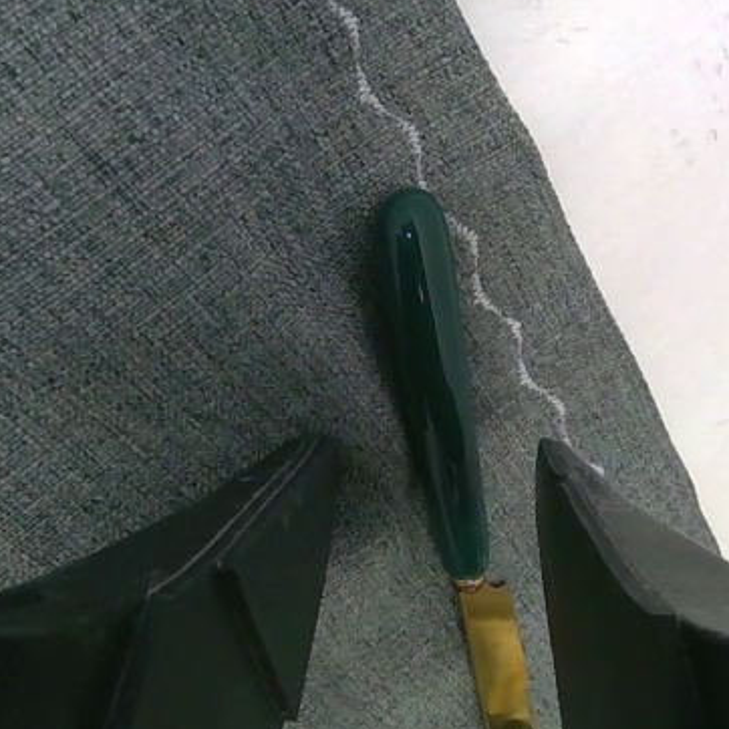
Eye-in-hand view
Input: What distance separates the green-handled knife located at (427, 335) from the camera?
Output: 139 mm
